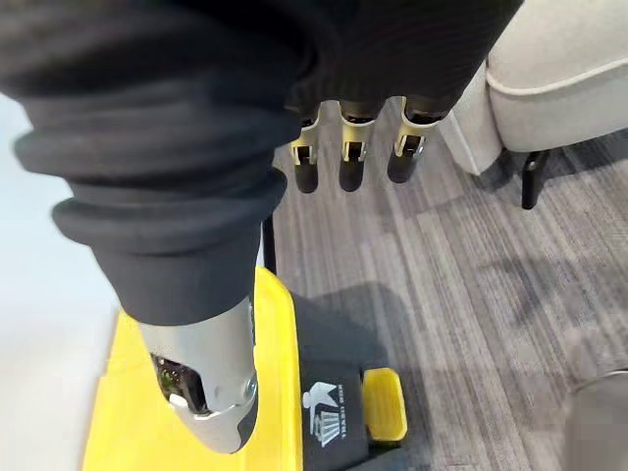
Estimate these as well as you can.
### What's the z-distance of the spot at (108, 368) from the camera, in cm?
Approximately 48.8 centimeters

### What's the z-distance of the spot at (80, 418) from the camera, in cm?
Approximately 44.0 centimeters

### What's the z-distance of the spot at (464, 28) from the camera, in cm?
Approximately 6.2 centimeters

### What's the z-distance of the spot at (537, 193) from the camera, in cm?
Approximately 59.4 centimeters

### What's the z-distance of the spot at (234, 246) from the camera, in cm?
Approximately 5.8 centimeters

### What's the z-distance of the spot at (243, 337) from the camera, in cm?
Approximately 7.1 centimeters

